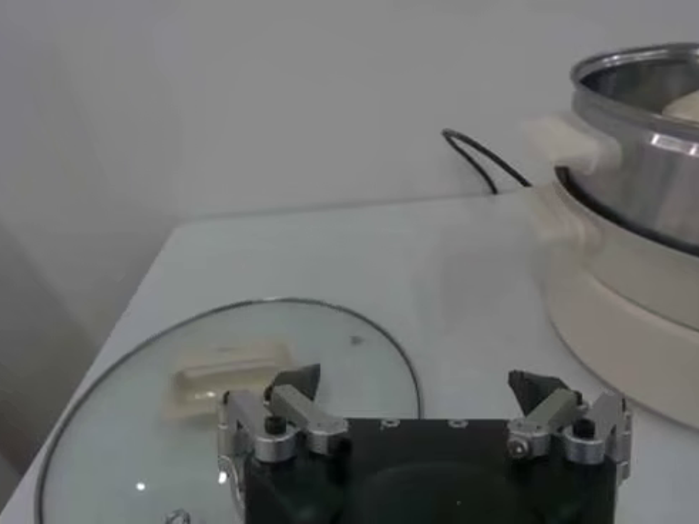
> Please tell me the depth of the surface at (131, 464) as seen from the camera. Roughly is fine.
35 cm
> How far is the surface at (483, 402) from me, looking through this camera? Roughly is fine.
37 cm
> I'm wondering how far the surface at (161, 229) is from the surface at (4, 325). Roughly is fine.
30 cm
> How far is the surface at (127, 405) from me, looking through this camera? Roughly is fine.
39 cm
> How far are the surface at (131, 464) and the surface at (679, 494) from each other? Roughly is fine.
38 cm
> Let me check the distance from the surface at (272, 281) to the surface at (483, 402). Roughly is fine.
27 cm
